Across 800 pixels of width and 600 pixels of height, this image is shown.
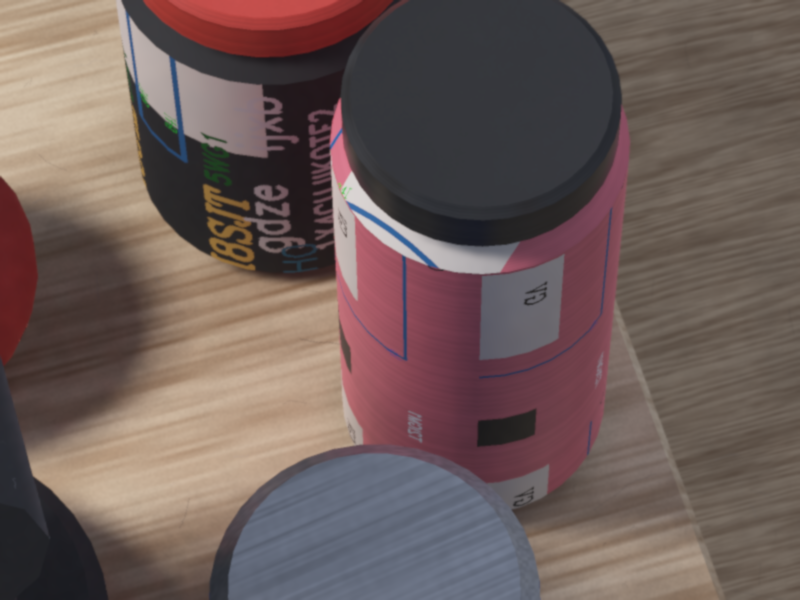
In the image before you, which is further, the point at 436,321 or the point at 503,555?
the point at 436,321

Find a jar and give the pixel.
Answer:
(479,235)

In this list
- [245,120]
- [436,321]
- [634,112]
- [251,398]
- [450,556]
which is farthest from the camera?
[634,112]

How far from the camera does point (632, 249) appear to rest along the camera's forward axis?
68.34 inches

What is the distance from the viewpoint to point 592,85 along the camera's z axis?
0.716 meters

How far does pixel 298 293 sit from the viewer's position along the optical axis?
859 millimetres

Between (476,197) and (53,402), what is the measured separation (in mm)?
178

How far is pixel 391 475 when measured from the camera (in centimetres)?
70.0

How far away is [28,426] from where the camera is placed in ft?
2.762

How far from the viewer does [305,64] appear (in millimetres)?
777

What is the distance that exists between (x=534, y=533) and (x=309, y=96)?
12.2 centimetres

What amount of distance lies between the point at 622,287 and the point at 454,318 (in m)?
0.994

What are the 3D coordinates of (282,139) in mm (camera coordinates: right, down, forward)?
(-27, -37, 798)

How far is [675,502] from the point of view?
0.831 m

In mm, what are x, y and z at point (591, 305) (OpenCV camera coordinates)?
(42, 1, 755)

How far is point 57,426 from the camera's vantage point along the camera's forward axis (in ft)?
2.762

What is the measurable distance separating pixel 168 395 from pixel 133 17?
10.6 cm

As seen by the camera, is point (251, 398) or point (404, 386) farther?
point (251, 398)
